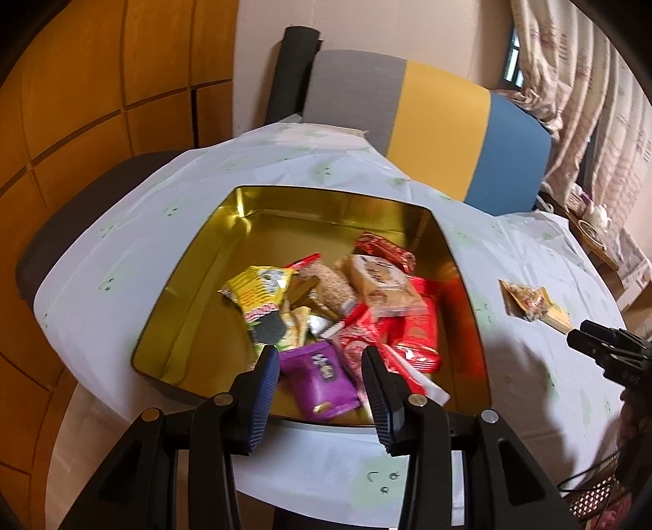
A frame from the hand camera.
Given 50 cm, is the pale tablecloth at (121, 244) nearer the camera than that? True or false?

true

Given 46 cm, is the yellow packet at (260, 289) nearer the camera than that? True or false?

true

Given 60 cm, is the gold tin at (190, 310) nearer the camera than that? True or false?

true

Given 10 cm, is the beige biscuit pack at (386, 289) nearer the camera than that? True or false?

false

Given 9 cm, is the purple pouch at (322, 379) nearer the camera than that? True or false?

false

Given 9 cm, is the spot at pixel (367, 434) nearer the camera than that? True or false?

false

